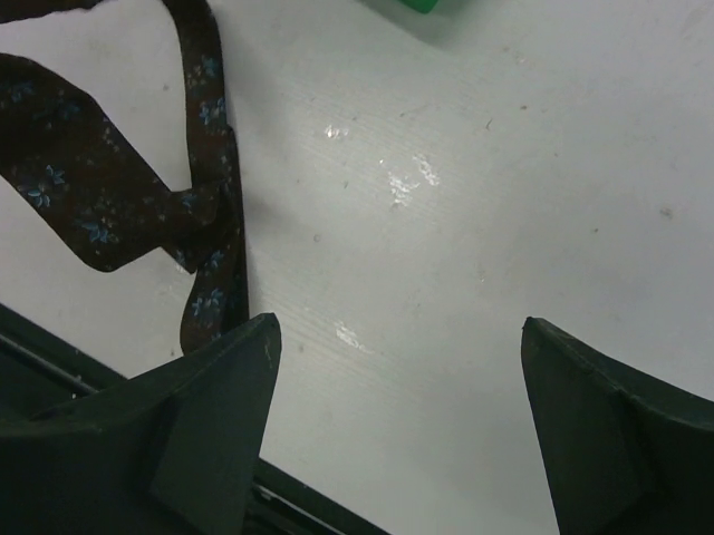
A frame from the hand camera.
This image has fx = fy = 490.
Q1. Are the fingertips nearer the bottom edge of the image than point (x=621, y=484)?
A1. Nope.

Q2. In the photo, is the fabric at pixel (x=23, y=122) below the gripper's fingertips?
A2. Nope.

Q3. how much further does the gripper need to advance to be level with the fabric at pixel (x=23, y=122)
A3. Roughly 0.143 meters ahead of the tips.

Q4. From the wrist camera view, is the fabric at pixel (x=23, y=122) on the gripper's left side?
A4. yep

